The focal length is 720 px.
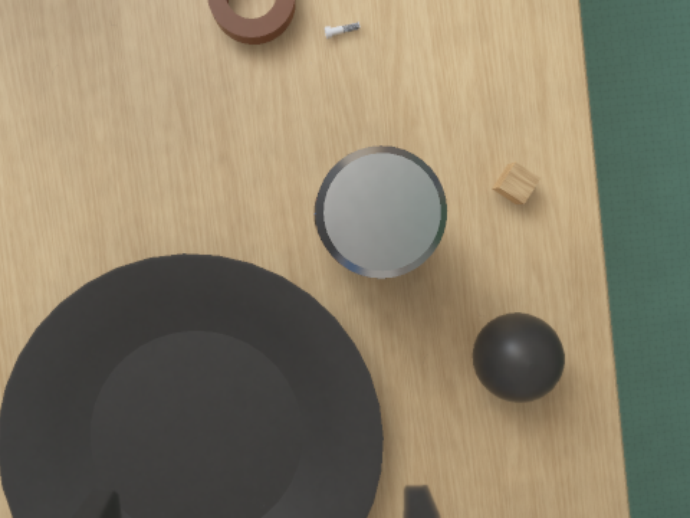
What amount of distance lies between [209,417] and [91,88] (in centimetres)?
22.8

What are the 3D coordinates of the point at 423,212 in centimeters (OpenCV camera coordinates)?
(3.9, -2.3, 35.6)

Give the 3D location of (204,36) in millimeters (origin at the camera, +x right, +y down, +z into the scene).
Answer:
(-91, -144, 465)

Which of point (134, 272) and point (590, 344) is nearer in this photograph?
point (134, 272)

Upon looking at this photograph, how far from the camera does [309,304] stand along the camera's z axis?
0.454 m

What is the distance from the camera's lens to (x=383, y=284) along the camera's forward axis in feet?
1.574

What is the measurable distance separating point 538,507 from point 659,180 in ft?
3.097

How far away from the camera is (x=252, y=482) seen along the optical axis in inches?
18.85

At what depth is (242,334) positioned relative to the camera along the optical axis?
0.472 m

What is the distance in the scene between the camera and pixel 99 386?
18.49 inches

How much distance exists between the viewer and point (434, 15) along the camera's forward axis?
47.2 cm

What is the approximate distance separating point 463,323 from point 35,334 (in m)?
0.275

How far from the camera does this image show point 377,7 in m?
0.470

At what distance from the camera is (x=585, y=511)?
495 mm

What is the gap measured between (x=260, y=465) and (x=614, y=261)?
97.5 centimetres
